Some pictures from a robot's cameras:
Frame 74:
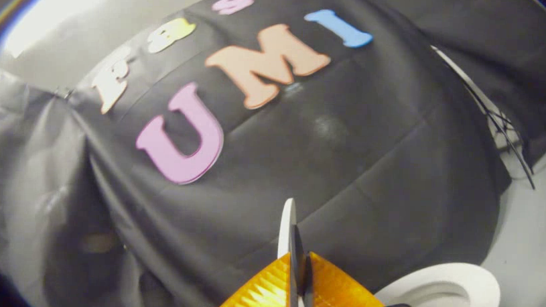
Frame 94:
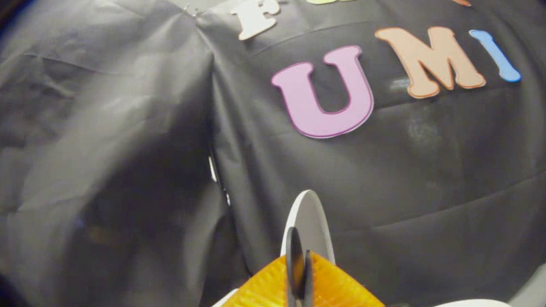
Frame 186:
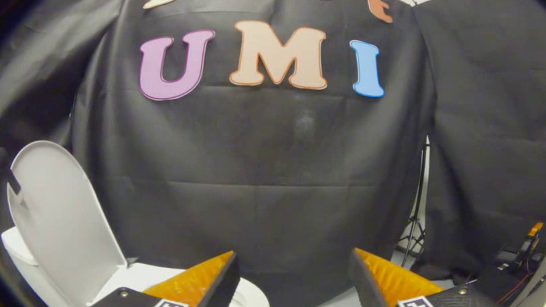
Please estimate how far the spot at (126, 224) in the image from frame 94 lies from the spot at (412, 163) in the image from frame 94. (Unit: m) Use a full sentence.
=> Taking depth into account, the spot at (126, 224) in the image from frame 94 and the spot at (412, 163) in the image from frame 94 are 0.743 meters apart.
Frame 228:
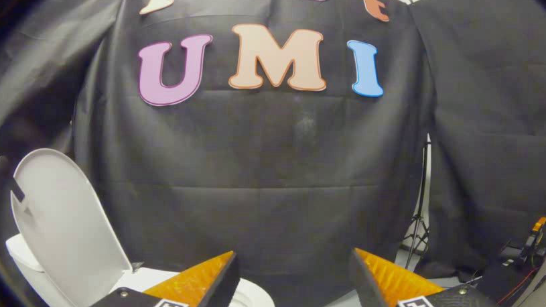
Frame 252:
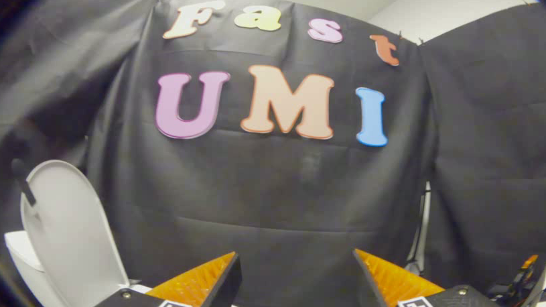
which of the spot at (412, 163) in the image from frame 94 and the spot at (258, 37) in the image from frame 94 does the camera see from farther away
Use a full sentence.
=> Of the spot at (412, 163) in the image from frame 94 and the spot at (258, 37) in the image from frame 94, the more remote from the camera is the spot at (258, 37) in the image from frame 94.
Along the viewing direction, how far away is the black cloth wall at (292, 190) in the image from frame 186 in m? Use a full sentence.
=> The black cloth wall at (292, 190) in the image from frame 186 is at a depth of 0.807 meters.
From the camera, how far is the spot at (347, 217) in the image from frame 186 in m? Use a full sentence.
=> The spot at (347, 217) in the image from frame 186 is at a depth of 0.828 meters.
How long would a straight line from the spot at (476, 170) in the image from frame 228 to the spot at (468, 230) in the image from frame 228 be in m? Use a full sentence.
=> From the spot at (476, 170) in the image from frame 228 to the spot at (468, 230) in the image from frame 228 it is 0.377 meters.
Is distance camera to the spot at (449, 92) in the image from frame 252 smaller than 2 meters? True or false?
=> True.
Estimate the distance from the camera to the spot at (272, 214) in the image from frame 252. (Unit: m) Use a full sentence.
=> Measured from the camera, the spot at (272, 214) in the image from frame 252 is 0.804 meters away.
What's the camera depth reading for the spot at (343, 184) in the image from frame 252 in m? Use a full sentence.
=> Looking through the camera, the spot at (343, 184) in the image from frame 252 is about 0.855 meters away.
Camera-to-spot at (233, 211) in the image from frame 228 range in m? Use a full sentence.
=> The range from the camera to the spot at (233, 211) in the image from frame 228 is 0.793 meters.
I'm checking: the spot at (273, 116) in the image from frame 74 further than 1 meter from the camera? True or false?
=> False.
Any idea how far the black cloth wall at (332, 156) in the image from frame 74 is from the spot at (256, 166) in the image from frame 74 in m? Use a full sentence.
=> The straight-line distance between the black cloth wall at (332, 156) in the image from frame 74 and the spot at (256, 166) in the image from frame 74 is 0.242 meters.
